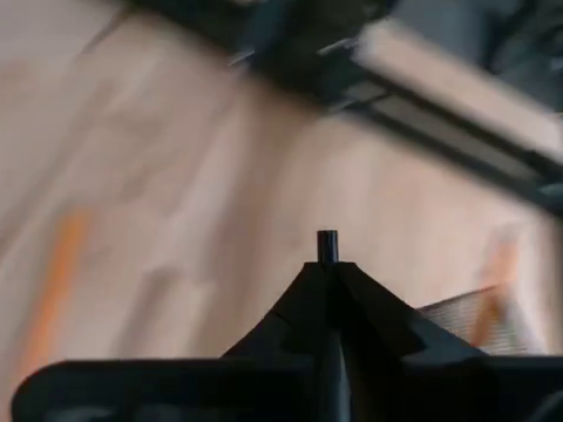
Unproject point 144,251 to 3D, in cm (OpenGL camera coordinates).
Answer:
(-9.9, -2.9, -28.0)

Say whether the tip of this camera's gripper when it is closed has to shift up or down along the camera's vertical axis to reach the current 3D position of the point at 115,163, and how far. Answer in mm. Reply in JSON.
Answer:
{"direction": "up", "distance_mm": 56}

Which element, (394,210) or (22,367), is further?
(394,210)

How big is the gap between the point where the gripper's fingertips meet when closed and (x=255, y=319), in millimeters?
190

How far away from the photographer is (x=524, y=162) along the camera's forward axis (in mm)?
452

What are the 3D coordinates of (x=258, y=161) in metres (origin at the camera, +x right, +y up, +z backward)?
(-0.020, 0.045, -0.345)

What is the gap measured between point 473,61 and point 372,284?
2.353 metres

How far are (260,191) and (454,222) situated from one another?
0.685ft

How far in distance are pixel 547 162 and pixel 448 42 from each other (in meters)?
1.892

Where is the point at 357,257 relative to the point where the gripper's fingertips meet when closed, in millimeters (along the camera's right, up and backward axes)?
(52, -22, -227)

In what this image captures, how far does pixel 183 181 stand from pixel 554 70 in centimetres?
278.6

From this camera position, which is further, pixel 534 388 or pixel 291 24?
pixel 291 24

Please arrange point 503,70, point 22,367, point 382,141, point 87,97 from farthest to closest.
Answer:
point 503,70, point 382,141, point 87,97, point 22,367

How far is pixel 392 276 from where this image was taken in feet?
1.112

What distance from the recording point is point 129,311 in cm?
26.1

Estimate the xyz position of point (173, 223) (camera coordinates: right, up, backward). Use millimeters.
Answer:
(-83, -10, -296)

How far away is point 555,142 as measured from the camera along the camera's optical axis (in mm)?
513

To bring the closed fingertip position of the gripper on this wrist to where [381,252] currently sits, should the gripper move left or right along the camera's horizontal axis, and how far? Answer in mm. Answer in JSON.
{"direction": "right", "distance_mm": 77}

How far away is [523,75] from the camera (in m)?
2.135

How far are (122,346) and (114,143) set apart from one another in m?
0.155

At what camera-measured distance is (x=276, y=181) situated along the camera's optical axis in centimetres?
34.2

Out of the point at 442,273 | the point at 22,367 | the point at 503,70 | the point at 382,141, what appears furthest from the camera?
the point at 503,70

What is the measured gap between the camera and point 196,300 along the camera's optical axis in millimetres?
277

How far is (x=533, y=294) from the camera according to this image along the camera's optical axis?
1.259 feet

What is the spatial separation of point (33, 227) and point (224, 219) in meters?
0.131

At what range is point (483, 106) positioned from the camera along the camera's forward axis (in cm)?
49.3

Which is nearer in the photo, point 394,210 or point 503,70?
point 394,210
